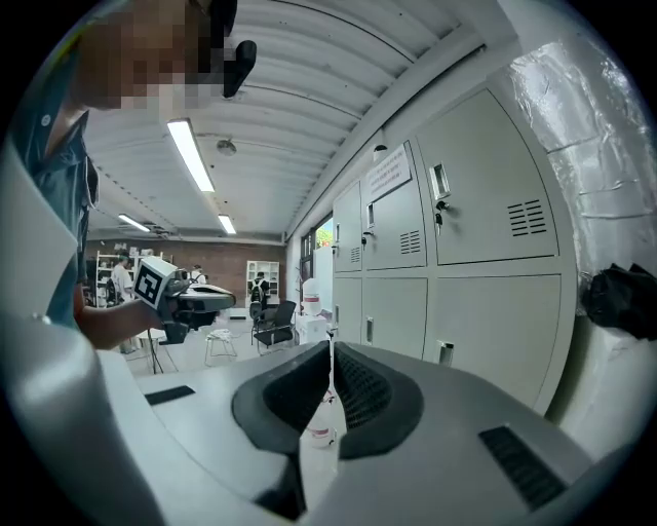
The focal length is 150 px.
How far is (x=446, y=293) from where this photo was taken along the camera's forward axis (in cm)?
32.3

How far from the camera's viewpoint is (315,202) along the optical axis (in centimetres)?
275.1

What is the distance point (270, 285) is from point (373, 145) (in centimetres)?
468.1

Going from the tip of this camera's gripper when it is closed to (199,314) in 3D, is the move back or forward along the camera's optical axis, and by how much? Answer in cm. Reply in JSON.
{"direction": "forward", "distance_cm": 15.1}

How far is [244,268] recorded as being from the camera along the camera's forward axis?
4.719m

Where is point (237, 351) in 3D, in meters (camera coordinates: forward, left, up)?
(2.506, 1.791, -1.722)

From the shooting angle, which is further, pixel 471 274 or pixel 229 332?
pixel 229 332

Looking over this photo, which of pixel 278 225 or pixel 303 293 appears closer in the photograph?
pixel 303 293

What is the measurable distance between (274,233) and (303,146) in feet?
11.946

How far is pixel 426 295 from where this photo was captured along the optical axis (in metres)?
0.374

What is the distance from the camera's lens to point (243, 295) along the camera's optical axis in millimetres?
4626

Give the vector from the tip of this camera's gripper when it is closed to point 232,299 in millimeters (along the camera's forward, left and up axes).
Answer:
(163, 183, -18)

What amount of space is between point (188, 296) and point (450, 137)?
708 millimetres

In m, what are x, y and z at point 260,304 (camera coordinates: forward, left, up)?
(3.869, 1.869, -1.116)

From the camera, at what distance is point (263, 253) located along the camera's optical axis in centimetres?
492.7

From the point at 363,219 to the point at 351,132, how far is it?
1.547 meters

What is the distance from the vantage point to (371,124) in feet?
3.842

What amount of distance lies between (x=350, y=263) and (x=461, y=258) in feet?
1.630

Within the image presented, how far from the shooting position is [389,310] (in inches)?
19.47

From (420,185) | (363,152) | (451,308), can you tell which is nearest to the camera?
(451,308)

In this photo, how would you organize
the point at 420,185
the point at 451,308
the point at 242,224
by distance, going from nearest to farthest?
the point at 451,308
the point at 420,185
the point at 242,224

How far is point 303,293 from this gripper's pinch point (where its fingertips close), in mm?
2106

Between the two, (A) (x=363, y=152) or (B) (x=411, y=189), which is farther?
(A) (x=363, y=152)

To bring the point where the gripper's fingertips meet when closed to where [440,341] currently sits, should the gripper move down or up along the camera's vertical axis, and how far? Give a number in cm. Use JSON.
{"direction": "down", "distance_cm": 14.3}

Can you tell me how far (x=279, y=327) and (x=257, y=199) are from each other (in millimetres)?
2553

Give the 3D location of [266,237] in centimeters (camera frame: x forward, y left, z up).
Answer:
(486.9, 210.4, 81.9)

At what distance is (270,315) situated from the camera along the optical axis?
3321 millimetres
